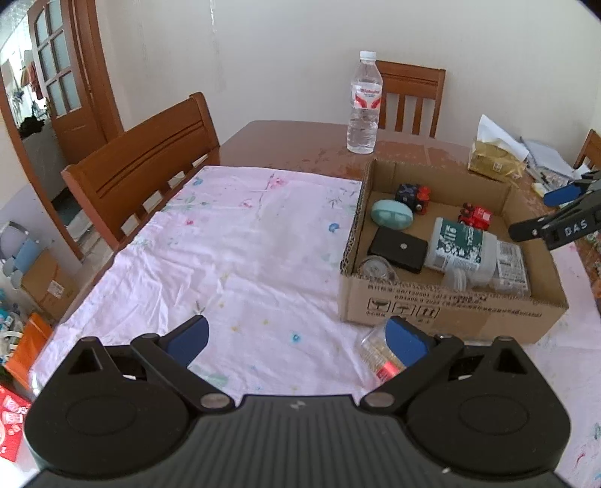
> what is distance of the pink floral cloth at (233,240) to the camera
Roughly 37.5 cm.
> depth of the cardboard box at (450,311)
Roughly 22.5 cm.
> Okay, point (238,156) versus the medical container at (460,249): which one's closer to the camera?
The medical container at (460,249).
> Depth of point (298,87) from the viewer?
Roughly 120.1 cm.
> i need the depth for point (399,216)
Roughly 35.1 cm.
> Kindly provide the distance between the pink floral cloth at (233,240) and the medical container at (460,249).
Roughly 28.6 cm.
